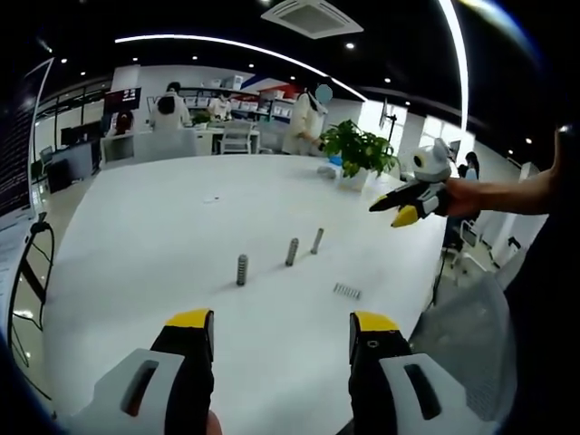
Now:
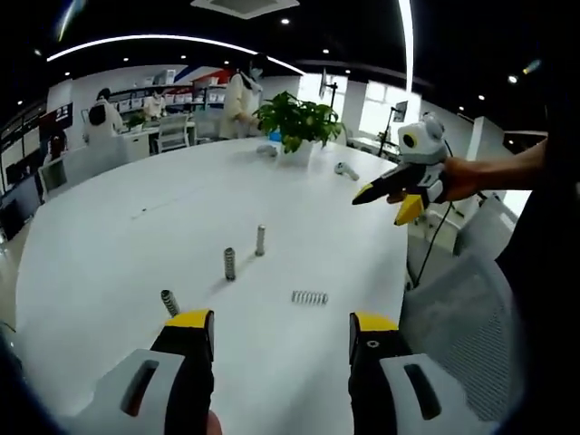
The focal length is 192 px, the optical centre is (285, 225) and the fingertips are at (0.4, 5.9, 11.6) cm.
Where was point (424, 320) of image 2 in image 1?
[438, 334]
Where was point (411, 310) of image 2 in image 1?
[428, 324]
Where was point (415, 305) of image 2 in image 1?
[431, 321]
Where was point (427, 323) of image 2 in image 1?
[440, 337]
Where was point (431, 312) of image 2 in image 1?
[443, 326]
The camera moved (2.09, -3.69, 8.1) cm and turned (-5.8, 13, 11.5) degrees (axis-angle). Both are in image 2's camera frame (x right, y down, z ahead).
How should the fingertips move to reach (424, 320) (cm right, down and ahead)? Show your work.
Match in image 1: (438, 334)
Lens distortion: too large to triangulate
Depth by eye: about 21.4 cm
Right of the camera: about 21.9 cm
Down from the camera: about 14.9 cm
From the fingertips = (right, down, depth) - fingertips = (21.9, 14.9, 21.4) - (0.4, 5.9, 11.6) = (21.5, 9.0, 9.8) cm
Would the fingertips close on that exact spot? no
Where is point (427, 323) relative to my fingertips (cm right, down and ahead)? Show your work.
Match in image 1: (440, 337)
Lens distortion: too large to triangulate
Depth by eye: about 20.7 cm
Right of the camera: about 22.1 cm
Down from the camera: about 15.1 cm
From the fingertips = (right, down, depth) - fingertips = (22.1, 15.1, 20.7) - (0.4, 5.9, 11.6) = (21.7, 9.2, 9.1) cm
Would the fingertips close on that exact spot? no
